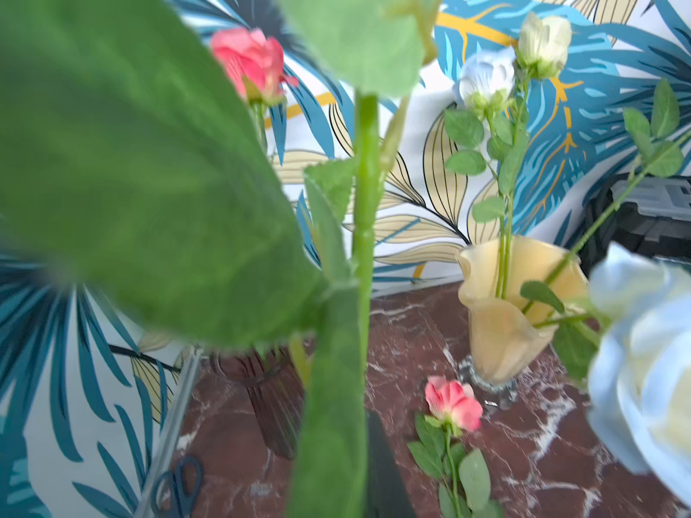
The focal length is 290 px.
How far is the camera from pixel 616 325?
104 millimetres

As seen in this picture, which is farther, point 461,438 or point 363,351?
point 461,438

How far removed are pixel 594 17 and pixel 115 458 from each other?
0.933 meters

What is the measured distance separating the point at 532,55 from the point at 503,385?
0.435 m

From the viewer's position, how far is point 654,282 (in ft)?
0.333

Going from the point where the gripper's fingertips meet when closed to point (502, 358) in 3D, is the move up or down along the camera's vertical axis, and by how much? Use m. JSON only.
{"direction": "down", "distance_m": 0.068}

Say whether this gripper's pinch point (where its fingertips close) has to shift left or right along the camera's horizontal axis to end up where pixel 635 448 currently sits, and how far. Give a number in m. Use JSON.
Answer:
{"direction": "right", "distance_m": 0.101}

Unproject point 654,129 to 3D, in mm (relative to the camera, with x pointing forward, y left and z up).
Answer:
(288, -317, 124)

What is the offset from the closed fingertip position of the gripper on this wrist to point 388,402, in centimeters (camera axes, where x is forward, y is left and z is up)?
(37.7, -6.9, -16.9)

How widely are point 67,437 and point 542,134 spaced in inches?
32.72

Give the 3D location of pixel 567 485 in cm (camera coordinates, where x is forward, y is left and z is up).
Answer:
(36.6, -28.5, -27.2)

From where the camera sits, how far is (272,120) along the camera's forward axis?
44.3 centimetres

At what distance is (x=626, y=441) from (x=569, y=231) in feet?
2.291

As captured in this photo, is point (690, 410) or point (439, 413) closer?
point (690, 410)

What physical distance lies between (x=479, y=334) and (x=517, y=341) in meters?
0.048

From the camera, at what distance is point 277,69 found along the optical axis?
28.4 cm

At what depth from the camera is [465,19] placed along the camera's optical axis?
1.322 feet

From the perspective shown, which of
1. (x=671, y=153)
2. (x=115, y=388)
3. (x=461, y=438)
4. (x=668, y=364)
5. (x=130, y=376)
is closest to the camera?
(x=668, y=364)

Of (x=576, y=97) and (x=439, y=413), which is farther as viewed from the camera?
(x=576, y=97)

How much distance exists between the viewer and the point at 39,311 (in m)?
0.364

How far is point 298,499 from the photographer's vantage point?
6.1cm

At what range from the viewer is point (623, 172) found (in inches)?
22.88

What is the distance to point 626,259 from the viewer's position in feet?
0.369

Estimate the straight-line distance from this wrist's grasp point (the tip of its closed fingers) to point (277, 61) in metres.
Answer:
0.300

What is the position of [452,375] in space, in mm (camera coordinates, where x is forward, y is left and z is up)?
(489, -182, -185)

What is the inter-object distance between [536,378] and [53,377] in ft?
2.234

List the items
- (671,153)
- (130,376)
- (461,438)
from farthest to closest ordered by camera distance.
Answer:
(130,376), (461,438), (671,153)
